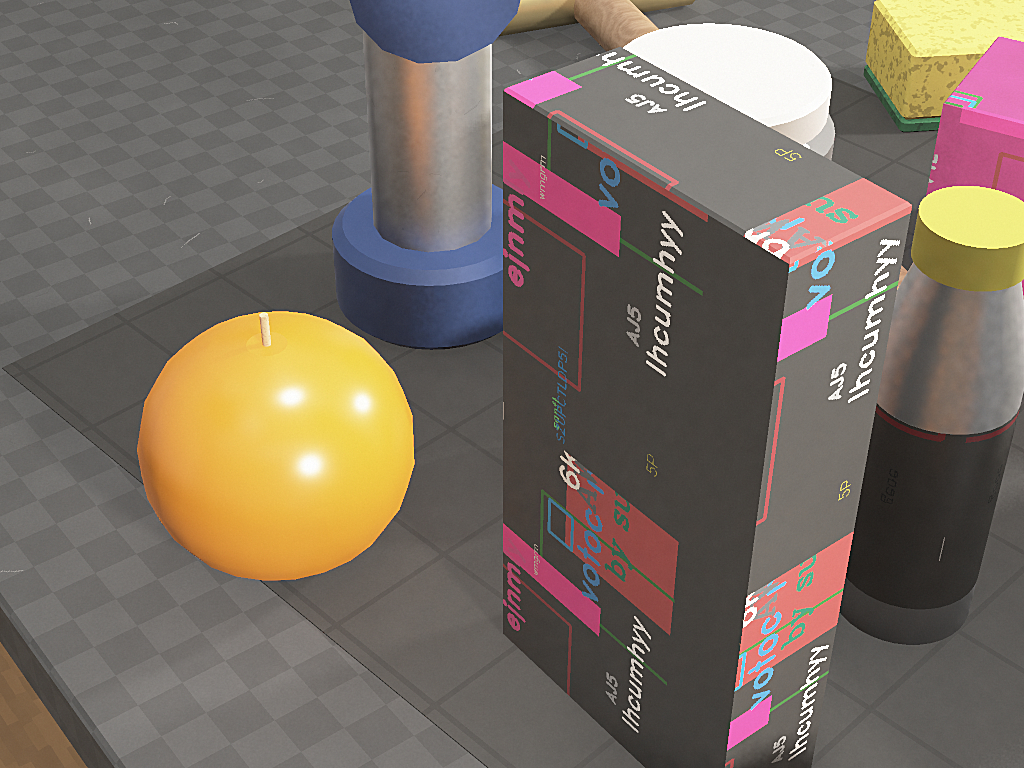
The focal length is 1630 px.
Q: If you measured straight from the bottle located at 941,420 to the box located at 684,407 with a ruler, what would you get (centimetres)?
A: 10.0
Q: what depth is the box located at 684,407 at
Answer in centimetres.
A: 36.4
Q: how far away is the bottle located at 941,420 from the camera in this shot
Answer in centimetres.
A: 43.0
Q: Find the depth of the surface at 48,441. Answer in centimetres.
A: 55.5
